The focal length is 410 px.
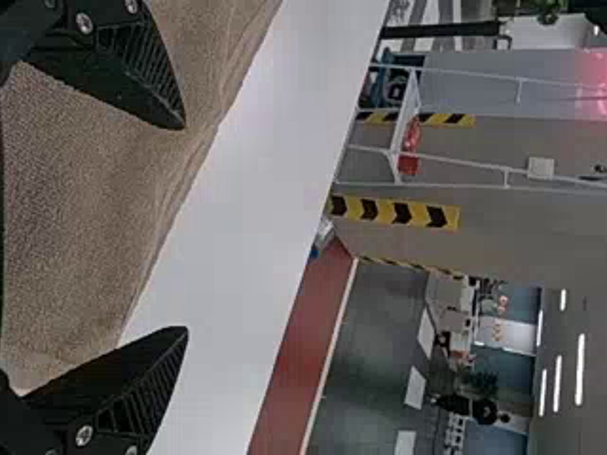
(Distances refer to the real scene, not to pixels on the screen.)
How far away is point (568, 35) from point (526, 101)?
8.214 m

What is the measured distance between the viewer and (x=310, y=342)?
269.9 cm

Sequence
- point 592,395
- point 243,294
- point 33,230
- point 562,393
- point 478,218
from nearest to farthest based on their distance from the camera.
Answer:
point 33,230 → point 243,294 → point 478,218 → point 592,395 → point 562,393

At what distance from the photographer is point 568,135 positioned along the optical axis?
2033 mm

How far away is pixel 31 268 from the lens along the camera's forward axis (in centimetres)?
20.6

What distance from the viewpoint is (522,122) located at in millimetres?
2162

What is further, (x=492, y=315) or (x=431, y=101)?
(x=492, y=315)

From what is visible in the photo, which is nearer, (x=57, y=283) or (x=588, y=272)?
(x=57, y=283)

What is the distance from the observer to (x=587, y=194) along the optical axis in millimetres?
1755

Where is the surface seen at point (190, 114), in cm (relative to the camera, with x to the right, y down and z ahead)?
(-7.6, -7.7, 28.9)

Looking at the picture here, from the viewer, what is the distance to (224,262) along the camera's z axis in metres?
0.371

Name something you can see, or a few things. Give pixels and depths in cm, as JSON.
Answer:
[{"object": "towel", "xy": [82, 190], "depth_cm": 22.6}]

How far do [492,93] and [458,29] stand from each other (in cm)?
48.3

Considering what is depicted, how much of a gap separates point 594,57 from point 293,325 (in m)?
2.347

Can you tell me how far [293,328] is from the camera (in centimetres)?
244.7

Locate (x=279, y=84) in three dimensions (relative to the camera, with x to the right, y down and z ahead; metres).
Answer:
(-0.023, -0.142, 0.410)

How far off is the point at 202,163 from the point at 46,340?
156 mm

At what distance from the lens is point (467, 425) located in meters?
12.319
